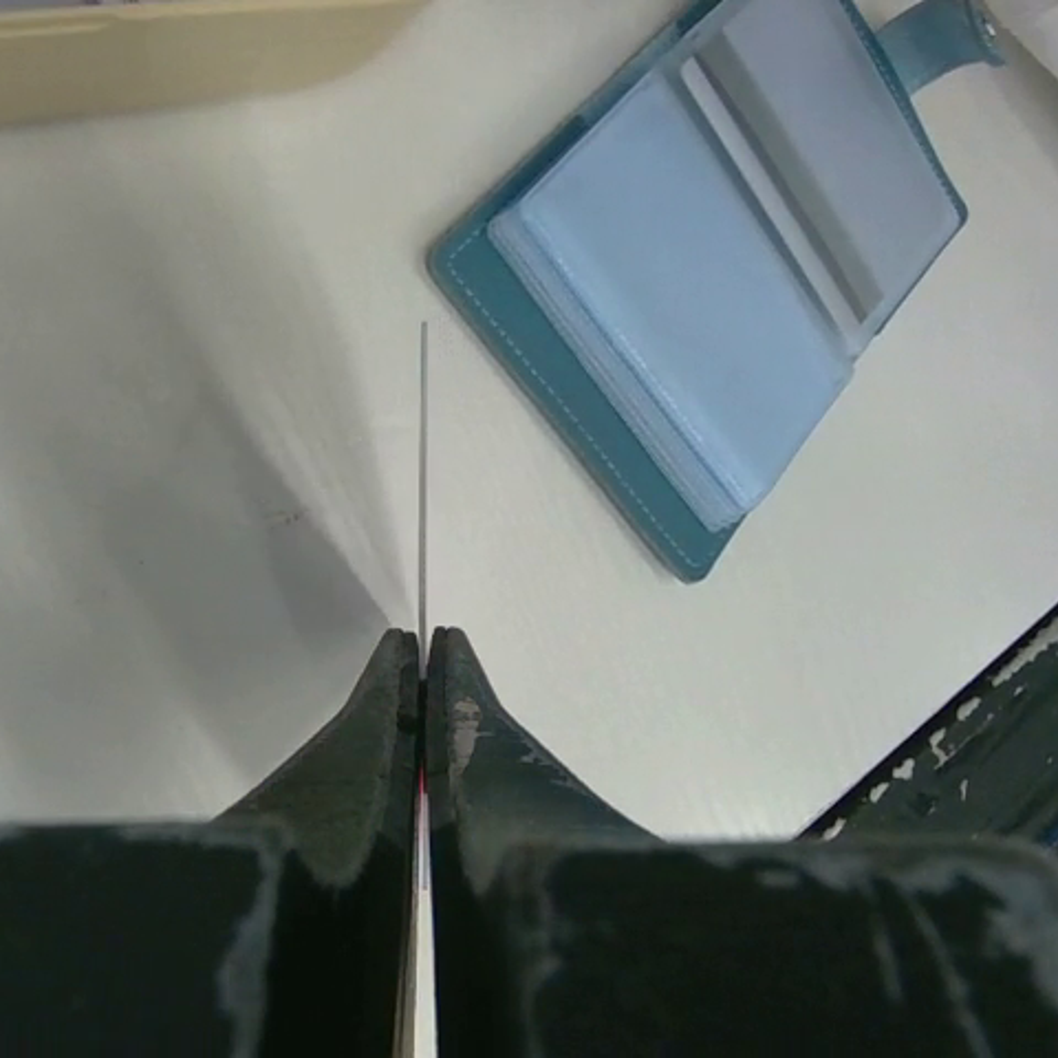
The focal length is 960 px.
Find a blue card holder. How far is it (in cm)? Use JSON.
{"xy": [569, 318], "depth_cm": 21.7}
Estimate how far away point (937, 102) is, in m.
0.289
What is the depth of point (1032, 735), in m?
0.308
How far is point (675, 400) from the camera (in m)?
0.227
